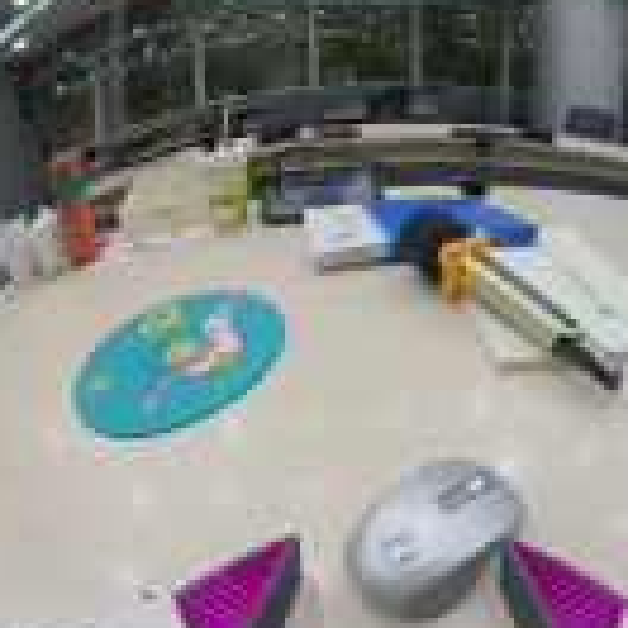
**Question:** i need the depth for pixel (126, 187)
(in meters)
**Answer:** Around 1.77 m.

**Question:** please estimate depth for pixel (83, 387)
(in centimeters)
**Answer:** Depth: 36 cm.

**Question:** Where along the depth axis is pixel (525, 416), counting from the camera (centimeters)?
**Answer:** Roughly 25 cm from the viewpoint.

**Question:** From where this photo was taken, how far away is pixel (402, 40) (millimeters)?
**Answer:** Approximately 4349 mm.

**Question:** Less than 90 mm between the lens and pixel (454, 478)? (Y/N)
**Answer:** N

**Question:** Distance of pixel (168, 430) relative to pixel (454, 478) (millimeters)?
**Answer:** About 209 mm.

